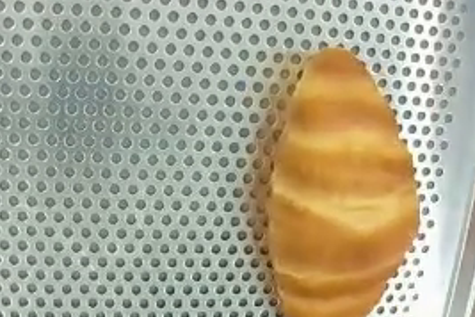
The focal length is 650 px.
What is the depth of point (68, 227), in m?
0.282
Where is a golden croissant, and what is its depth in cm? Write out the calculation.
Location: (342, 207)
Edges: (267, 204), (417, 204)
Size in pixels = 417 - 267 = 150 px
Real size ≈ 6.4 cm
Distance from the camera = focal length * real size / size in pixels = 650 * 6.4 / 150 = 27.7 cm
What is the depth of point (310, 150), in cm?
26.0
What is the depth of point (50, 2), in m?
0.256
